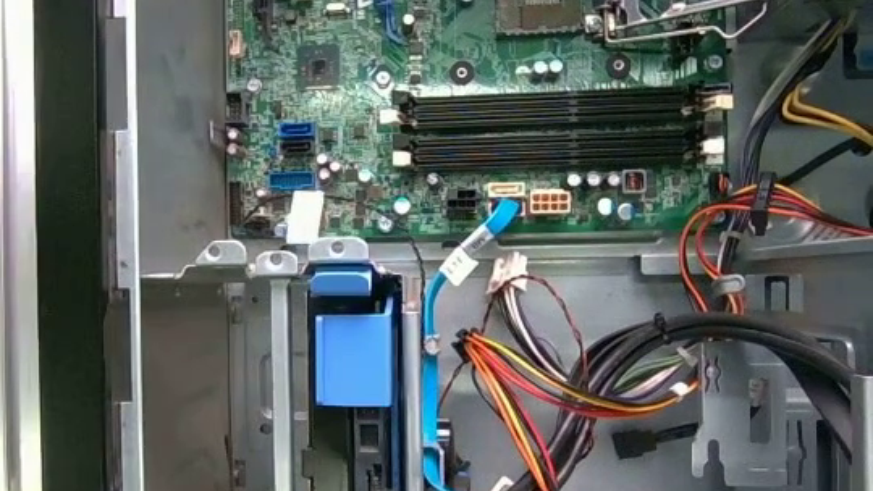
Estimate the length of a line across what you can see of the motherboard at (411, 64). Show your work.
True size ~ 24.3 cm
Endpoints: (227, 64), (728, 64)
Size in the image = 728 - 227 = 501 px
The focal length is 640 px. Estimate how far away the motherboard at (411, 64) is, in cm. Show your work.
Depth = focal length * true size / size in the image = 640 * 24.3 / 501 = 31.0 cm
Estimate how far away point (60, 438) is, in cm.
17.4
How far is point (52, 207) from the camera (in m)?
0.17
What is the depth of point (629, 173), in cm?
30.0
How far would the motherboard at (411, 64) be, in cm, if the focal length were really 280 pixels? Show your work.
Depth = focal length * true size / size in the image = 280 * 24.3 / 501 = 13.6 cm
